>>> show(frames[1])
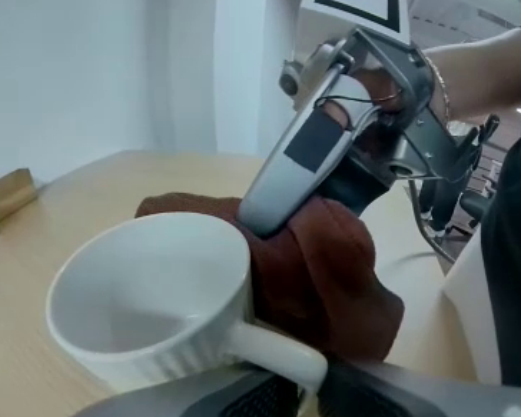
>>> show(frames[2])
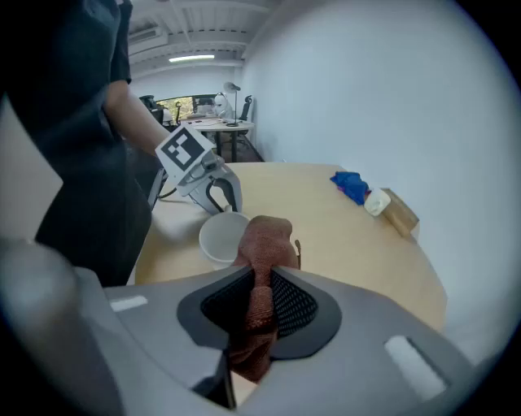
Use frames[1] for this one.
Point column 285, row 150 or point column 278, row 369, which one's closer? I'd say point column 278, row 369.
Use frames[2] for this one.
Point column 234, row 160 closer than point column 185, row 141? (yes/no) no
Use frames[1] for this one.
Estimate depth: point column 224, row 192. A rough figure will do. Point column 224, row 192 sits about 0.40 m away.
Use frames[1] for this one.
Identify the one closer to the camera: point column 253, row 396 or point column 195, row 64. Point column 253, row 396 is nearer.
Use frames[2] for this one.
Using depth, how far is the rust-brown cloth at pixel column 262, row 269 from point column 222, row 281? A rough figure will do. It's about 0.04 m.
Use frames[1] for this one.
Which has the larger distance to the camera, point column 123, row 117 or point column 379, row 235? point column 123, row 117
